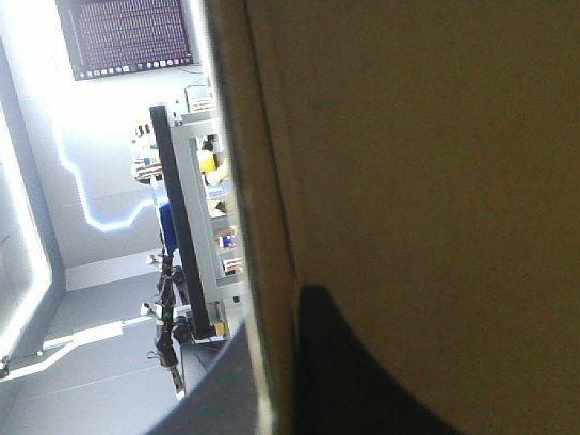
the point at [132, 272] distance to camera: 175.2in
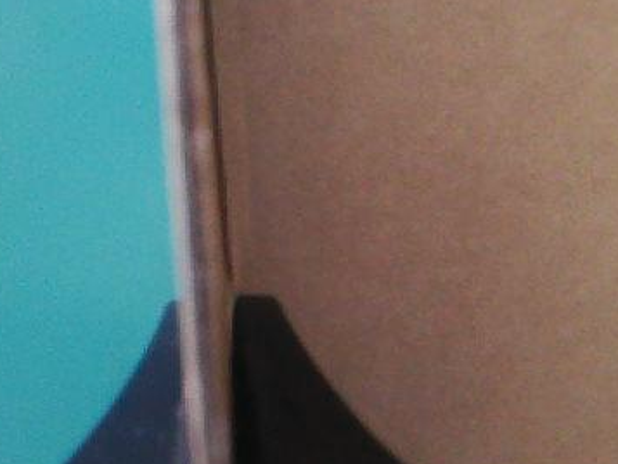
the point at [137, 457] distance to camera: 3.1in
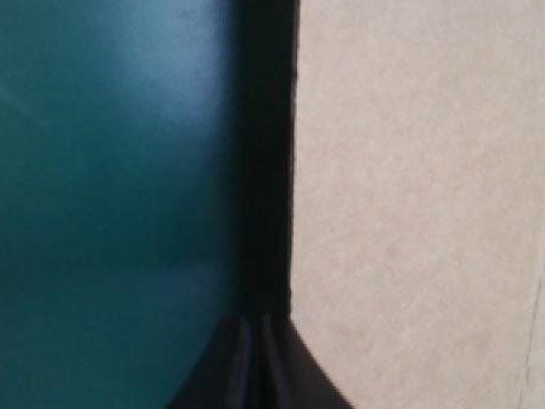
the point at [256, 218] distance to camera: 6.1in
